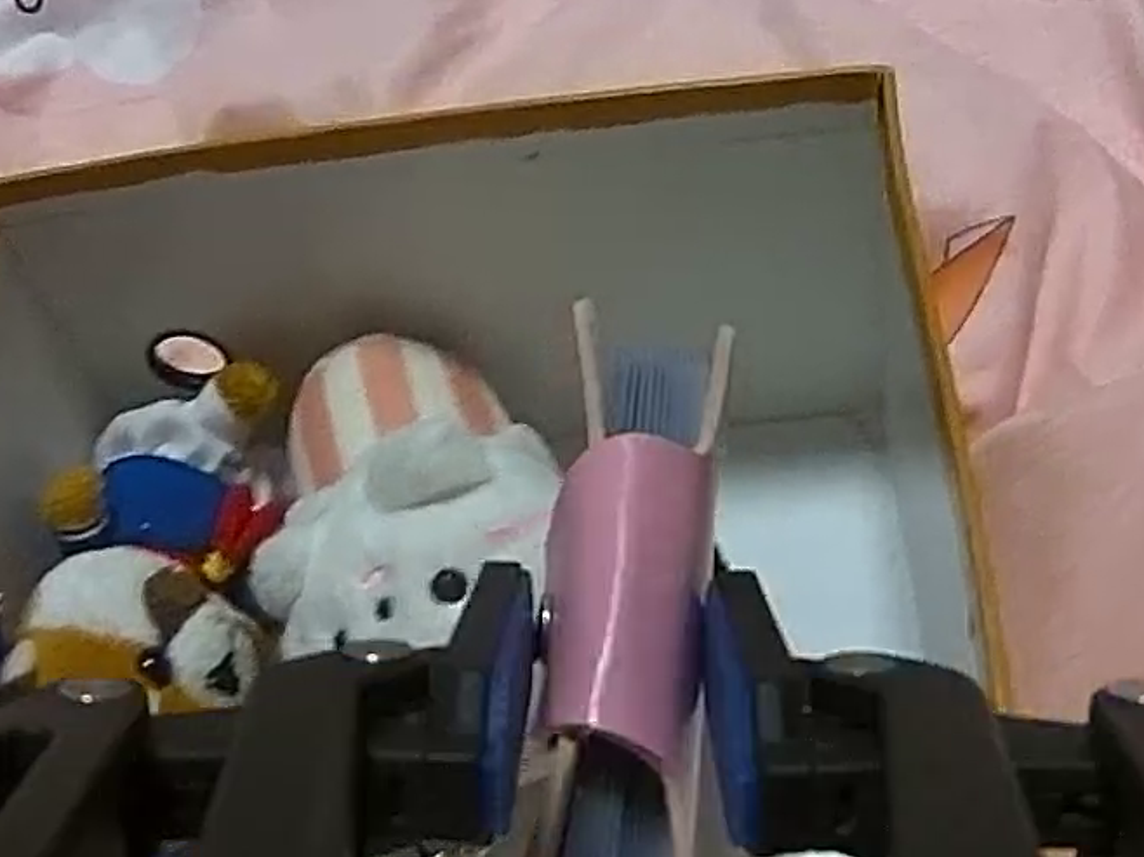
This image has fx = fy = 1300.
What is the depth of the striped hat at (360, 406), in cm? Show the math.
Actual size ≈ 4.6 cm
Opposite edges: (290, 429), (476, 371)
Size in the image = √((476 − 290)² + (429 − 371)²) = 195 px
Depth = focal length × actual size / size in the image = 1300 × 4.6 / 195 = 30.7 cm
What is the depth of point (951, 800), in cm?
7.5
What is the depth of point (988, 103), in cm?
38.4
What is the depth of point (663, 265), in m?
0.295
